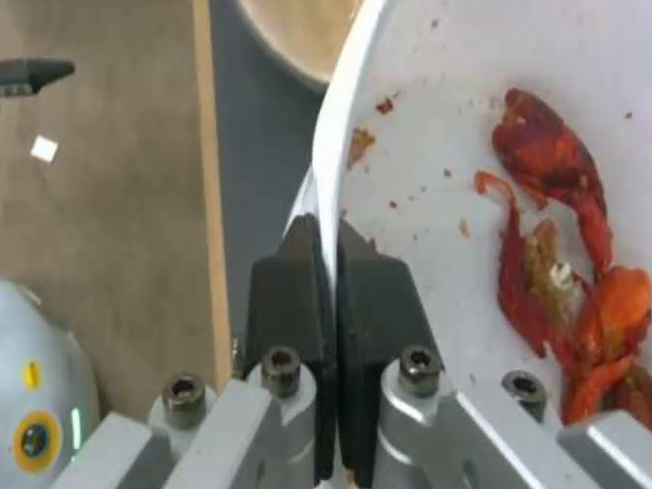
(1) The bowl @ [593, 46] to the surface at [94, 332], how far in cm? Answer in JSON.
Solution: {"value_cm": 120.5}
(2) Estimate the camera's range to the bowl @ [593, 46]. In cm, please. Answer in JSON.
Solution: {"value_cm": 21.2}
(3) Estimate the distance from the camera to the surface at [185, 25]. In cm, please. Answer in JSON.
Solution: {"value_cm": 140.9}
